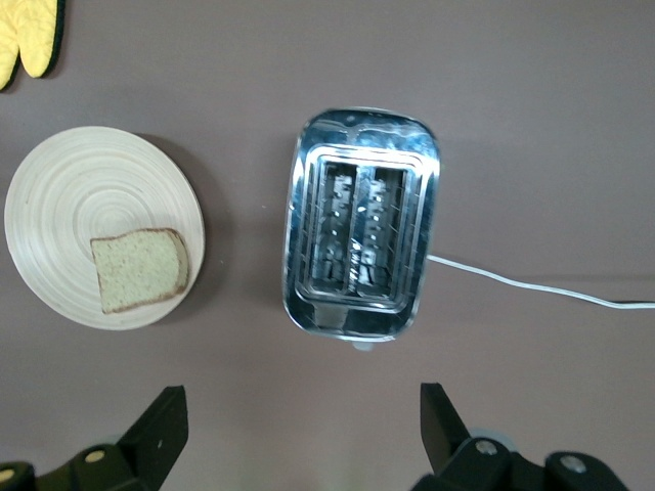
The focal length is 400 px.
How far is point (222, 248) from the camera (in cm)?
61.4
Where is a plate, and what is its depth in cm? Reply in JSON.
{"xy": [82, 184], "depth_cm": 58.9}
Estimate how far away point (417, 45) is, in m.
0.550
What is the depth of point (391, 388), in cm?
63.7
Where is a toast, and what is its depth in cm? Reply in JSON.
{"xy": [137, 270], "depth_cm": 60.6}
